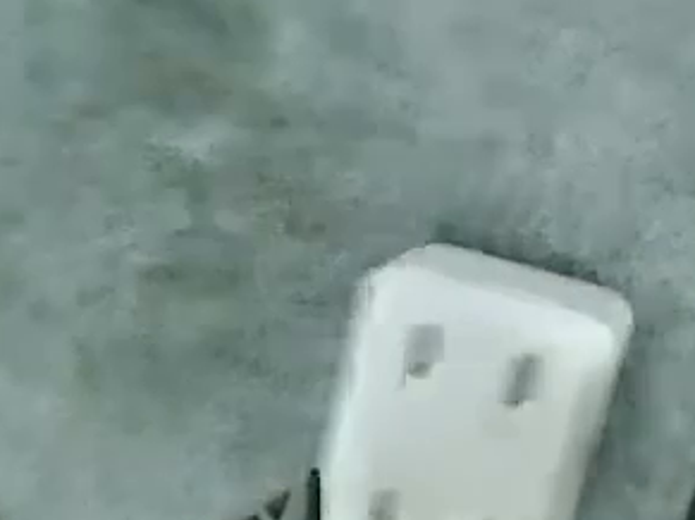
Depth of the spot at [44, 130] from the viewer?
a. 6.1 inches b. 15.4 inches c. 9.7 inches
a
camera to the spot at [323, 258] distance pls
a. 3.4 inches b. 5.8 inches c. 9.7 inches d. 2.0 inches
b
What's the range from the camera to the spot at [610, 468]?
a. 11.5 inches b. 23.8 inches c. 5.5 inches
c
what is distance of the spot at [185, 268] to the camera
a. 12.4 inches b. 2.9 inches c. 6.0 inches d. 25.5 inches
c
